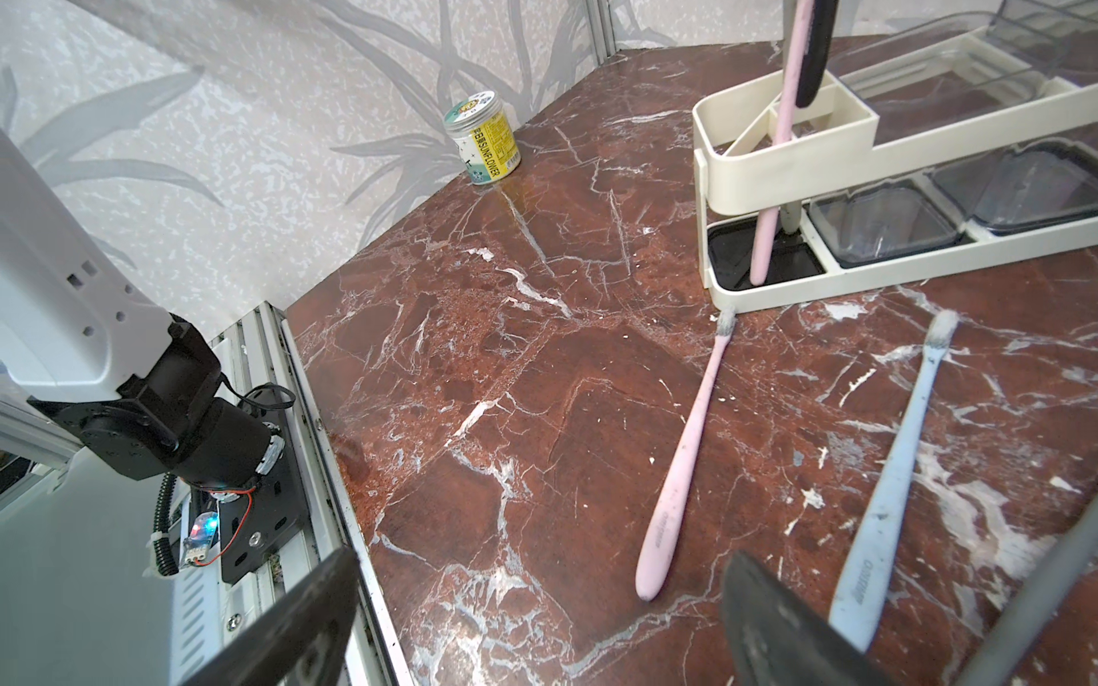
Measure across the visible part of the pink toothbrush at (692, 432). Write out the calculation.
Real span ≈ 18.1 cm
Opposite edges: (643, 599), (730, 308)
Span in pixels = sqrt((730 - 643)^2 + (599 - 308)^2) = 304 px
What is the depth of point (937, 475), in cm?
18.8
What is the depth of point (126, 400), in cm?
25.1
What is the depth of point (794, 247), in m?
0.28
